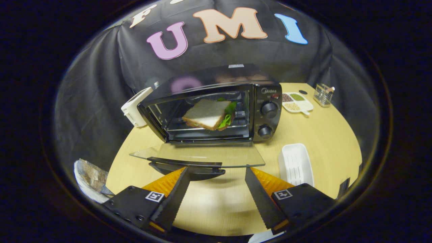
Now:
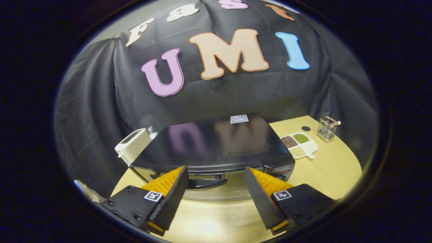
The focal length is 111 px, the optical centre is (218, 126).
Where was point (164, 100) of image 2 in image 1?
[169, 62]
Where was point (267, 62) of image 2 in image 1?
[266, 33]
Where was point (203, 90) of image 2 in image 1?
[205, 51]
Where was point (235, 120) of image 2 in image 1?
[233, 66]
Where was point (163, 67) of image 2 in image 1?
[168, 36]
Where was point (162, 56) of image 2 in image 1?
[168, 29]
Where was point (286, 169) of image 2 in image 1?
[273, 91]
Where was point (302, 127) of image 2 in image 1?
[299, 90]
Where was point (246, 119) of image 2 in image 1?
[242, 66]
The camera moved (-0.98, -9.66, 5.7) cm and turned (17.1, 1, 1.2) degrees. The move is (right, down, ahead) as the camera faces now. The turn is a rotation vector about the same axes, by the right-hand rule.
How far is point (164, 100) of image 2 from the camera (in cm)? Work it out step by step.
Match in image 1: (169, 62)
Lens distortion: too large to triangulate
Estimated depth ≈ 60.0 cm
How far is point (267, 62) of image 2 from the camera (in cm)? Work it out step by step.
Match in image 1: (266, 33)
Lens distortion: too large to triangulate
Estimated depth ≈ 44.2 cm
